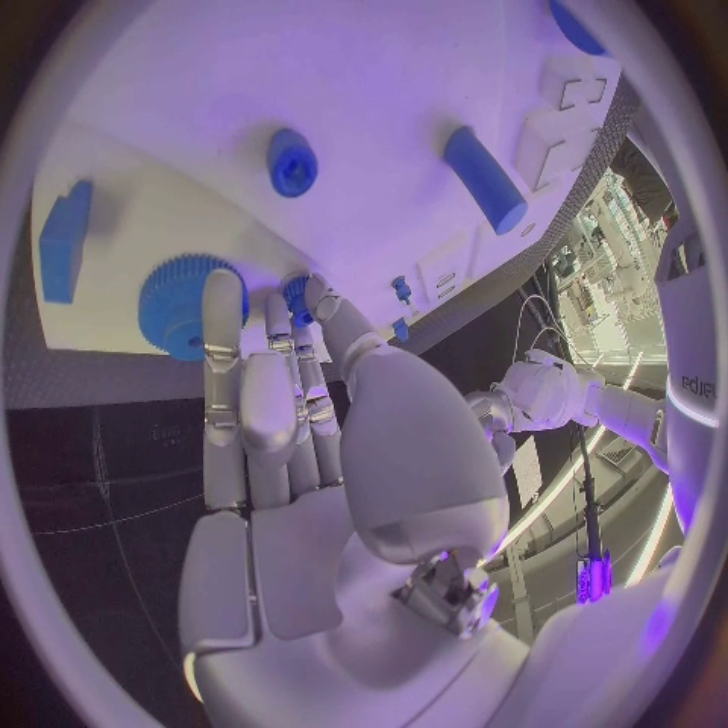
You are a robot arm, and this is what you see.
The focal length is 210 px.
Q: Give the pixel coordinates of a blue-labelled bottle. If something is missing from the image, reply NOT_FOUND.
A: NOT_FOUND
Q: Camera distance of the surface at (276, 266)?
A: 10.6 cm
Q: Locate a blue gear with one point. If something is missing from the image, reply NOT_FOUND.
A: (181, 305)
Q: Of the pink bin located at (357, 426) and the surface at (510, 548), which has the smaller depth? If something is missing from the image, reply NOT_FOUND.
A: NOT_FOUND
